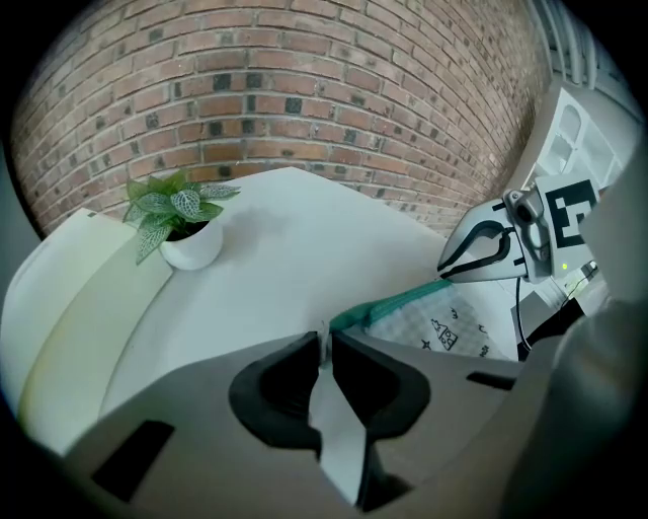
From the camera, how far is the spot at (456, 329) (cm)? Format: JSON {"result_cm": 10.9}
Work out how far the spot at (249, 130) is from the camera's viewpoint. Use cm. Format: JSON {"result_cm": 30.3}
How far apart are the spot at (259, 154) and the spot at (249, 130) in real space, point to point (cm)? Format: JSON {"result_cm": 7.2}
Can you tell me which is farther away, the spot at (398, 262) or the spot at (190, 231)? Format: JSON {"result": "spot at (398, 262)"}
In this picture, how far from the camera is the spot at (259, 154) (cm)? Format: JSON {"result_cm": 35.9}
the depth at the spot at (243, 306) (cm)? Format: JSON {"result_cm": 11.5}
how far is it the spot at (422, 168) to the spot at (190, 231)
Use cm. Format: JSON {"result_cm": 80.0}
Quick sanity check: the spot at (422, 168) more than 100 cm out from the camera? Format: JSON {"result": false}
